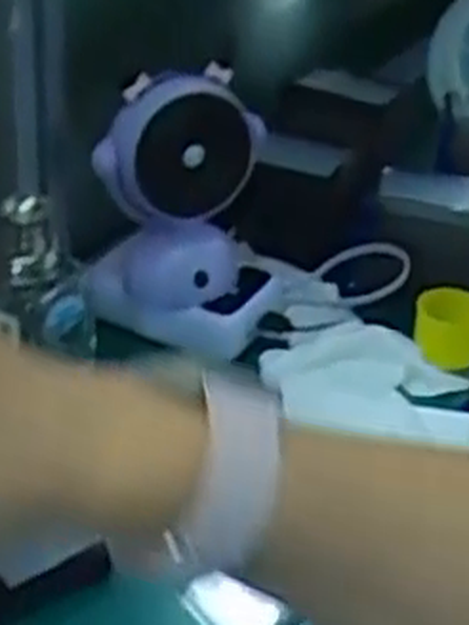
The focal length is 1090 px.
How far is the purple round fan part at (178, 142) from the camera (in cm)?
59.0
